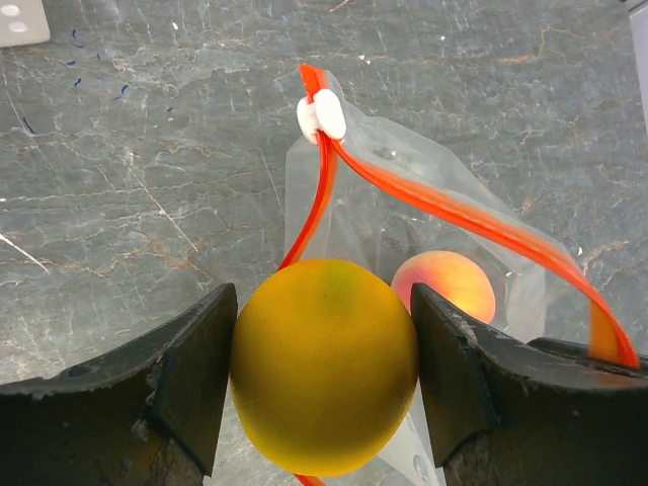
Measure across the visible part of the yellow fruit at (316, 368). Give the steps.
Actual size ≈ 5.8 cm
Opposite edges: (231, 368), (417, 368)
Size in pixels = 417 - 231 = 186 px
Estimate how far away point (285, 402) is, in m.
0.110
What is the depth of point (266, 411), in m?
0.112
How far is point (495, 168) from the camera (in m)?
0.418
